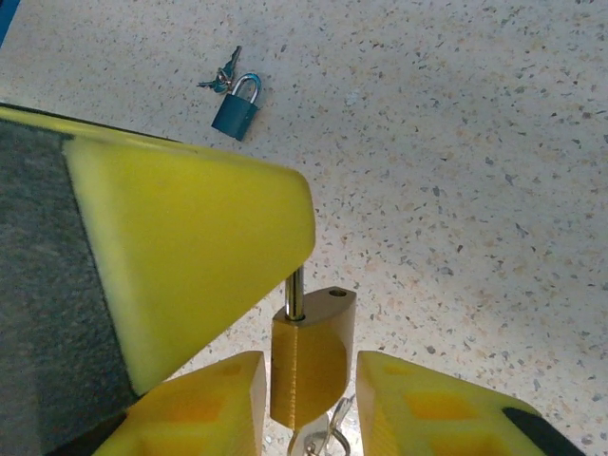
### In a NumPy image array indexed as img[row, col] with row 0 at the top, is the row index of the key located at (x=227, y=72) smaller than that of the brass padlock?
Yes.

### Compared with the brass padlock, does the key located at (x=227, y=72) need the focus ring turned more toward infinity?
Yes.

### Suppose one were moved onto the camera's line of sight to the other, both keeping their distances. Which of the key located at (x=227, y=72) or the brass padlock would do the blocking?
The brass padlock.

